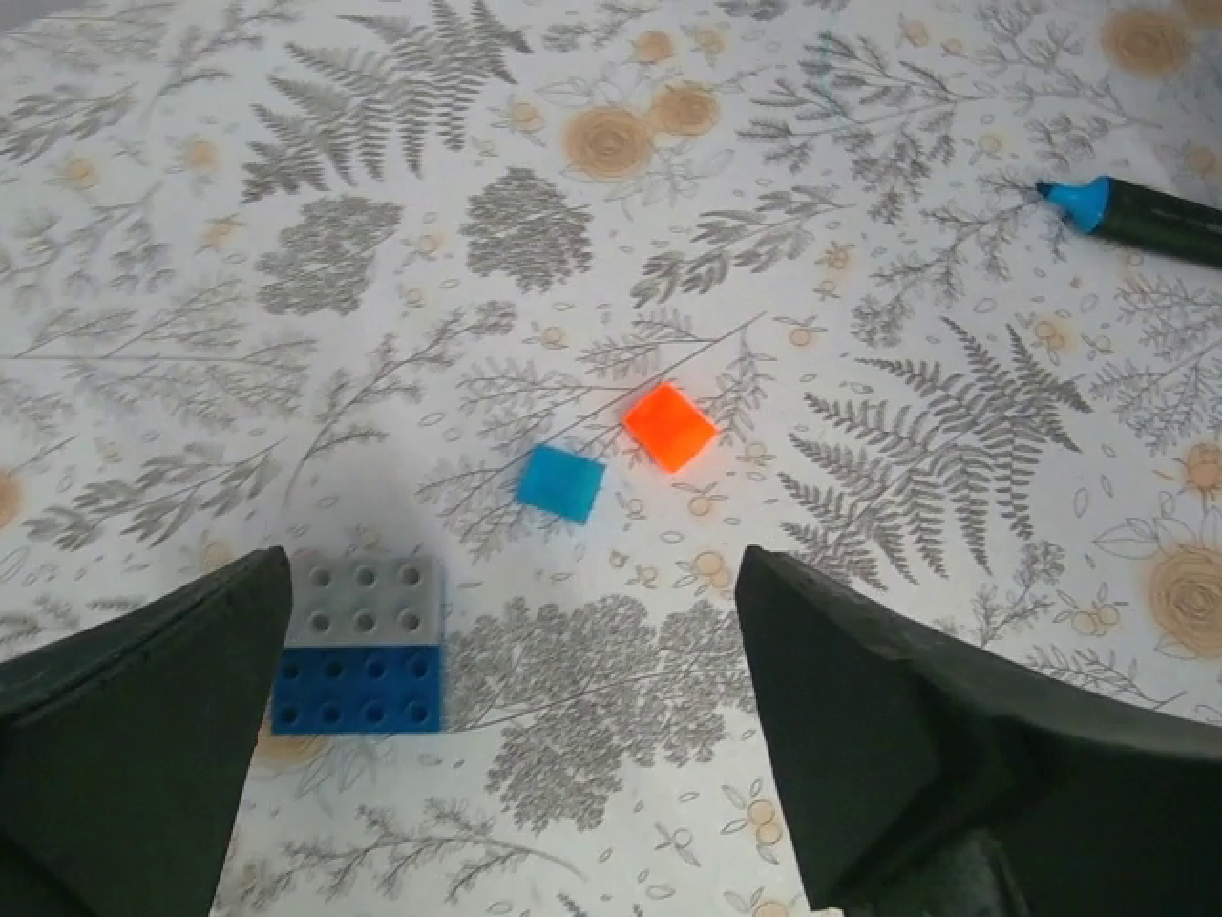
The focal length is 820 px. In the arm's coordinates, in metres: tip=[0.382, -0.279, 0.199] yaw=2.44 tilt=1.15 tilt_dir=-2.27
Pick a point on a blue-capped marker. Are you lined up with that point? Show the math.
Blue-capped marker: at (1119, 211)
Spot straight below the gripper: (520, 643)
Gap right in the picture ≈ 0.258 m
Gap up in the picture ≈ 0.178 m
Picture right, in the arm's axes = (cos(yaw), sin(yaw)) = (cos(2.44), sin(2.44)) = (-0.764, 0.645)
Picture up, in the arm's axes = (-sin(yaw), cos(yaw)) = (-0.645, -0.764)
Move = gap right × picture right + gap up × picture up = 0.258 × (-0.764, 0.645) + 0.178 × (-0.645, -0.764) = (-0.312, 0.030) m
Goal = tip + move = (0.382, -0.279) + (-0.312, 0.030) = (0.070, -0.249) m
Distance to move = √((-0.312)² + 0.030²) = 0.313 m
Lined up (within 0.02 m)? 0.313 ≥ 0.02, so no
